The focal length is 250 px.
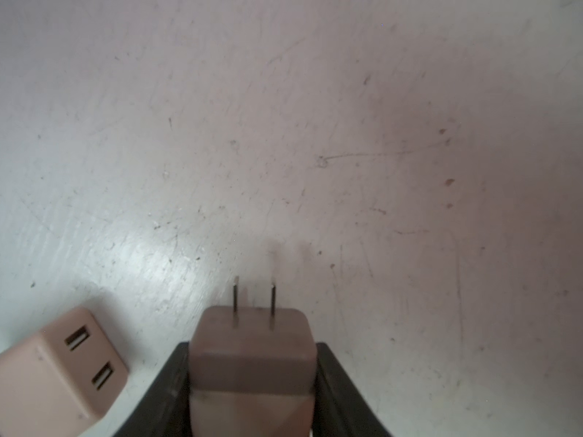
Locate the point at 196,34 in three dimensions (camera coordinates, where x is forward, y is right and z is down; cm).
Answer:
(9.4, -3.8, -6.9)

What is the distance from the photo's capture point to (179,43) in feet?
0.31

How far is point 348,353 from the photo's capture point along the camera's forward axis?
11.6cm

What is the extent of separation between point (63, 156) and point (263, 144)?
0.276 feet

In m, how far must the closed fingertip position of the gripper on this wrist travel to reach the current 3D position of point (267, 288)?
0.03

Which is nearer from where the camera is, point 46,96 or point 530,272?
point 46,96

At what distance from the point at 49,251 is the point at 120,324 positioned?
43 mm

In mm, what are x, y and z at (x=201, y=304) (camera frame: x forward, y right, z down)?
(105, -41, 36)

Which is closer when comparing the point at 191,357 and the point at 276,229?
the point at 191,357

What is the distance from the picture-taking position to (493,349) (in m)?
0.12

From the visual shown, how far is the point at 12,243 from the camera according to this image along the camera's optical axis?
91 millimetres

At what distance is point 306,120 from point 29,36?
11.7cm

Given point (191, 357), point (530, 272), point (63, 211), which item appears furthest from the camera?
point (530, 272)

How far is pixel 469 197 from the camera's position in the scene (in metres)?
0.12

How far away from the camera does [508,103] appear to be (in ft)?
0.38

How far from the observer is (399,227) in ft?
0.37

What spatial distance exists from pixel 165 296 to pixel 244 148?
70 mm

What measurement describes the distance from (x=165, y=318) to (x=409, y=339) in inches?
4.34

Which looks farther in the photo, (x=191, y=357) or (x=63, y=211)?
(x=63, y=211)

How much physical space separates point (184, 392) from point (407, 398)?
103mm

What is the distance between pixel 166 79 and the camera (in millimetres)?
94

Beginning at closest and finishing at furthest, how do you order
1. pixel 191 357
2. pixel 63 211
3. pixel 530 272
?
pixel 191 357, pixel 63 211, pixel 530 272

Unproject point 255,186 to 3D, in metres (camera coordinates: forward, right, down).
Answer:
(0.103, -0.016, -0.013)

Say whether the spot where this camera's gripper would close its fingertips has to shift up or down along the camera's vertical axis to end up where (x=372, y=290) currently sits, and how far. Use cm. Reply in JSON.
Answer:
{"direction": "up", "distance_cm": 2.1}

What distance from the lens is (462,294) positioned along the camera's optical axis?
120 mm

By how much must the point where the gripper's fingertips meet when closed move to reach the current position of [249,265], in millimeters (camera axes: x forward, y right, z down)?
(12, -7, -31)

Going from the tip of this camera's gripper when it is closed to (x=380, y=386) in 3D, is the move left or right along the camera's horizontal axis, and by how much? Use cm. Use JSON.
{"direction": "right", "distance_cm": 5.2}
